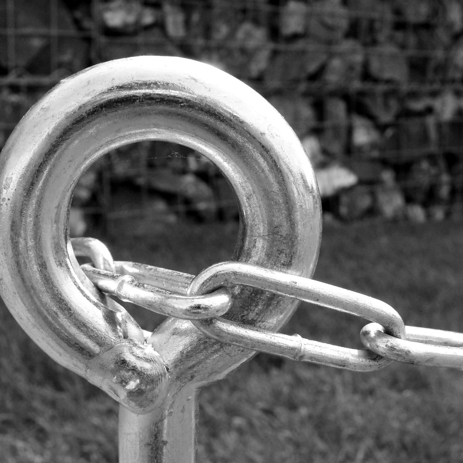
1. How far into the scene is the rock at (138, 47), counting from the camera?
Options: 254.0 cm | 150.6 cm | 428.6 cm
150.6 cm
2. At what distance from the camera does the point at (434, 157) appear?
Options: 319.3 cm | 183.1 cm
183.1 cm
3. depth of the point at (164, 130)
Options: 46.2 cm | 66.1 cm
46.2 cm
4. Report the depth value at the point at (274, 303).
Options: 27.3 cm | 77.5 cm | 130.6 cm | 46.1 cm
46.1 cm
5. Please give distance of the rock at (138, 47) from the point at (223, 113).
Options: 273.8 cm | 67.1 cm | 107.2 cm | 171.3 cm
107.2 cm
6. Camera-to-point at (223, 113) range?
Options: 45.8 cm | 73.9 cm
45.8 cm
